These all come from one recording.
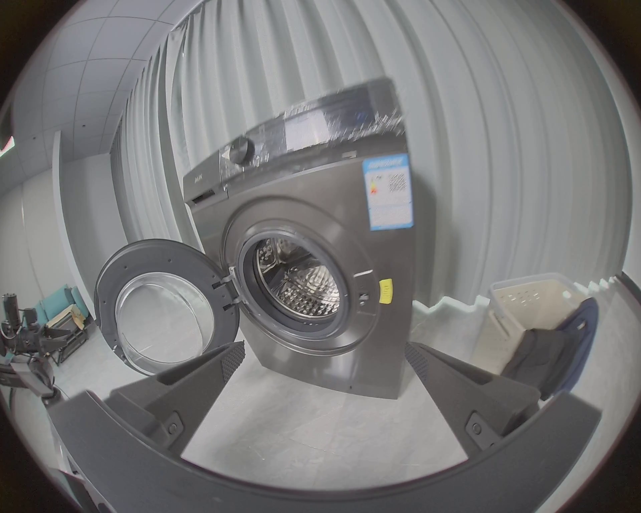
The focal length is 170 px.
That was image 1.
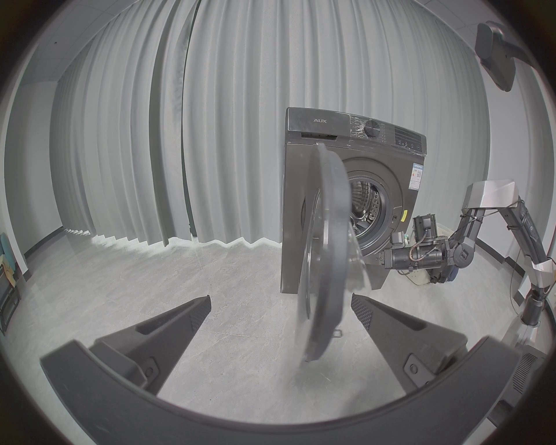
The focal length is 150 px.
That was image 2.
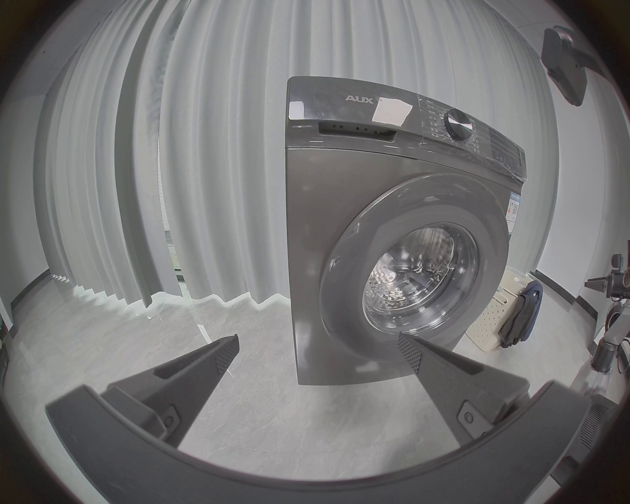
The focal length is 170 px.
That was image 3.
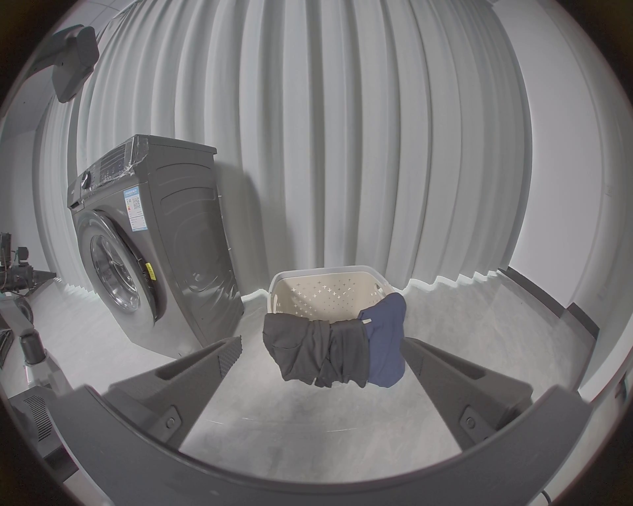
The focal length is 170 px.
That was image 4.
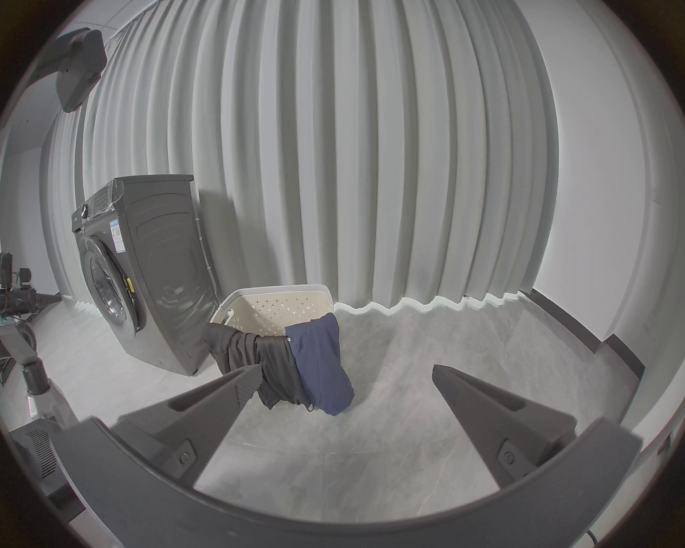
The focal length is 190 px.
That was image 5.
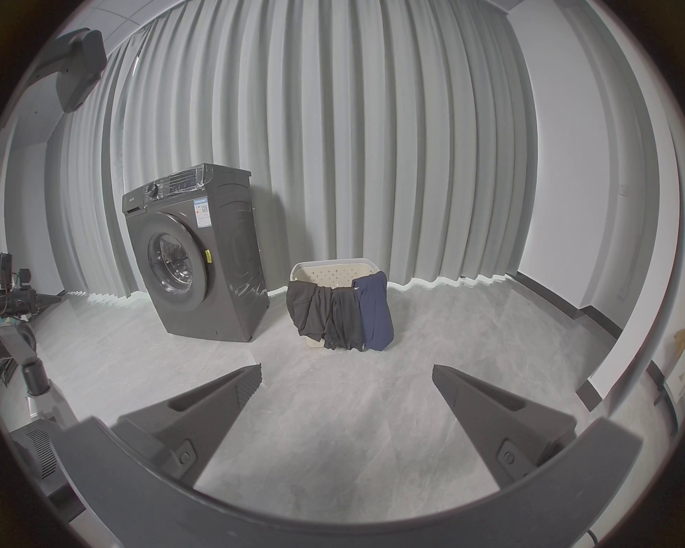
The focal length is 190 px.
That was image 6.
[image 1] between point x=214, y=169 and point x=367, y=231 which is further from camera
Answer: point x=214, y=169
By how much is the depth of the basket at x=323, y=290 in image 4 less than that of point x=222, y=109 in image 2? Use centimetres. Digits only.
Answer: 16.1
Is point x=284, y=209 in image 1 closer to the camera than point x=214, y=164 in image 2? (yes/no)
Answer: yes
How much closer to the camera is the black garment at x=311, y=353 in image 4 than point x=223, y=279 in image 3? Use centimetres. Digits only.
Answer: 46.6
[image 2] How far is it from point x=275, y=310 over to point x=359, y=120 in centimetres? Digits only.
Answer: 87.9
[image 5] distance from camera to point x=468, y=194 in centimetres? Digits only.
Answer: 84.0
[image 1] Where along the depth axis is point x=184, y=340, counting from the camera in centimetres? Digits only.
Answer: 94.8
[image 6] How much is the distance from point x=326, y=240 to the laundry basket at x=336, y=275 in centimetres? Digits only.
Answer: 31.7
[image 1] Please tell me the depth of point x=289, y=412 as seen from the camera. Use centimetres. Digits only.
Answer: 50.5
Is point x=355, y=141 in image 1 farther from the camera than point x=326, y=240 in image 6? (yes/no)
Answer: no
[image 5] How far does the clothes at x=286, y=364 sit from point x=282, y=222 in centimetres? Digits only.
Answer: 65.0
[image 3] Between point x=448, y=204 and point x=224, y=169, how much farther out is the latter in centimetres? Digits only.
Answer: 45.5
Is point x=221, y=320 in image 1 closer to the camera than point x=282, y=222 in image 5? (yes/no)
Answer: yes
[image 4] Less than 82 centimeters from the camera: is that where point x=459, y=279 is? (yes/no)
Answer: no
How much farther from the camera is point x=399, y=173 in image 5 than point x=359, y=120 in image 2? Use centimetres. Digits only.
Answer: 37.2
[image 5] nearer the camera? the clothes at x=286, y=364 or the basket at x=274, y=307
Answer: clothes
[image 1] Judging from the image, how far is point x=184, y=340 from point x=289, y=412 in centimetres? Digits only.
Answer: 95.2
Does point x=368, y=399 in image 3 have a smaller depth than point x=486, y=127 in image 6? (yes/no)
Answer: yes
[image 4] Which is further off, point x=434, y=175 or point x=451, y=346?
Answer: point x=434, y=175
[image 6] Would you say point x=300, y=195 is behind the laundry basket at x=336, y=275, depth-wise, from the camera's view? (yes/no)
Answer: yes
